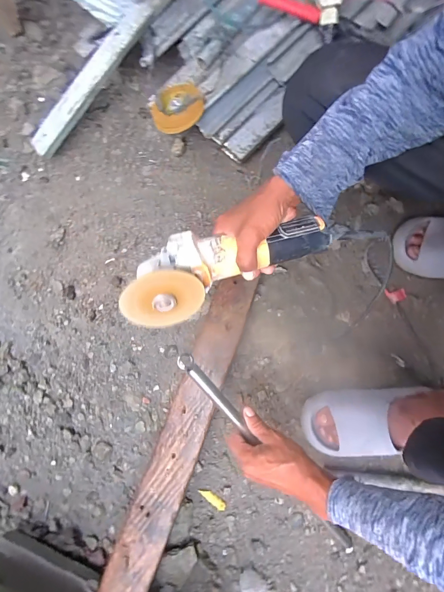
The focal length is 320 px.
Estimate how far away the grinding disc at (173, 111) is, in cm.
64.9
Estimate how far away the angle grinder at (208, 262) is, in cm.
42.7
